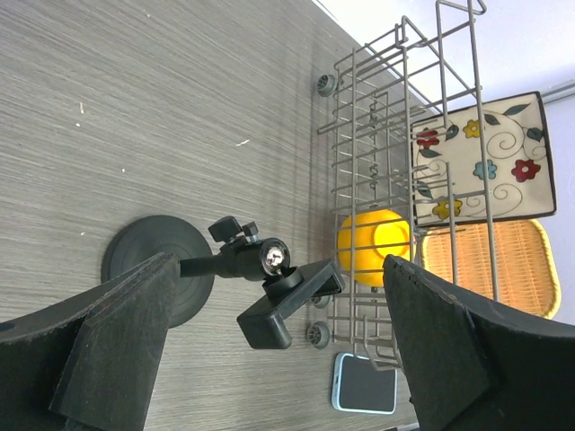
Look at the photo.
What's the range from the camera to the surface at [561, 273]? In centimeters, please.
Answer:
It's 77.0 cm away.
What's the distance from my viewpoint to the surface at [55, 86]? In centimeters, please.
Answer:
I'd say 31.8 cm.
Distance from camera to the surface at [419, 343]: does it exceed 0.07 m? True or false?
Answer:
true
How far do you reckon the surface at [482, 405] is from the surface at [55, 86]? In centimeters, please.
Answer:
Roughly 38.6 cm.
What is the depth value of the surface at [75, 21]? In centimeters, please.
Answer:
Estimated at 34.0 cm.
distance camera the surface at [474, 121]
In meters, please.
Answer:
0.620 m from the camera.
